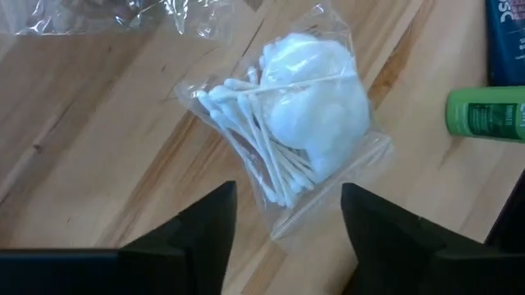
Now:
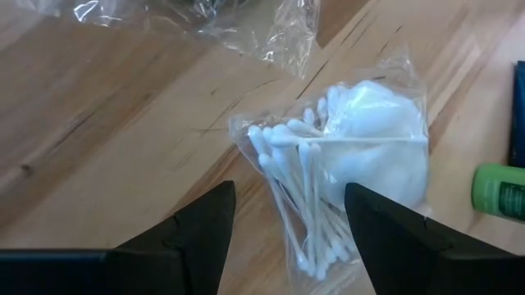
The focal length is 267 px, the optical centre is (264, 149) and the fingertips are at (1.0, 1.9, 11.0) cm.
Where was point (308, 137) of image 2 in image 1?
[245, 90]
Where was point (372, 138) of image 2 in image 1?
[302, 81]
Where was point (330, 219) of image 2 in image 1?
[288, 156]
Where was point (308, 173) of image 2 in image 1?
[251, 119]
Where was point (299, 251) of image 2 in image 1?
[265, 186]
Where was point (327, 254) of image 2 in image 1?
[292, 185]
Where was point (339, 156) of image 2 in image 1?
[276, 101]
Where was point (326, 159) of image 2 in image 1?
[264, 106]
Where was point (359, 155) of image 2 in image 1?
[294, 98]
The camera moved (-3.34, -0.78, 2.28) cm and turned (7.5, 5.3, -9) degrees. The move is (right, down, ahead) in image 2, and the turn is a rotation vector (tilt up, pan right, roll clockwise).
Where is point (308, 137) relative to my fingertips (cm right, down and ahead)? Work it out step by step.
Match in image 1: (245, 90)
Lens distortion: small
Without the rotation = (245, 90) rotated by (-7.5, -5.3, 9) degrees = (227, 121)
Parallax in x = 227 - 308 = -81 px
Pixels from centre = 227 - 264 = -37 px
Depth = (focal length × move right - pixels from centre × move ahead) / parallax = (267 × (-3.34) - (-37) × 2.28) / (-81) = (-891.78 - (-84.36)) / (-81) = -807.42 / (-81) = 10.0 cm
Right of the camera = (x - centre x) × depth / focal length = (308 - 264) × 10.0 / 267 = 1.6 cm
Down from the camera = (y - centre y) × depth / focal length = (137 - 149) × 10.0 / 267 = -0.4 cm
Offset = (right, down, depth) - fingertips = (1.6, -0.4, 10.0) - (1.0, 1.9, 11.0) = (0.6, -2.3, -1.0) cm
Is that point where the fingertips would close? no
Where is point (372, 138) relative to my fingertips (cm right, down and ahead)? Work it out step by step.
Match in image 1: (302, 81)
Lens distortion: small
Without the rotation = (302, 81) rotated by (-7.5, -5.3, 9) degrees = (284, 122)
Parallax in x = 284 - 372 = -88 px
Pixels from centre = 284 - 264 = 20 px
Depth = (focal length × move right - pixels from centre × move ahead) / parallax = (267 × (-3.34) - 20 × 2.28) / (-88) = (-891.78 - 45.6) / (-88) = -937.38 / (-88) = 10.7 cm
Right of the camera = (x - centre x) × depth / focal length = (372 - 264) × 10.7 / 267 = 4.3 cm
Down from the camera = (y - centre y) × depth / focal length = (138 - 149) × 10.7 / 267 = -0.4 cm
Offset = (right, down, depth) - fingertips = (4.3, -0.4, 10.7) - (1.0, 1.9, 11.0) = (3.3, -2.3, -0.3) cm
Is that point where the fingertips would close? no
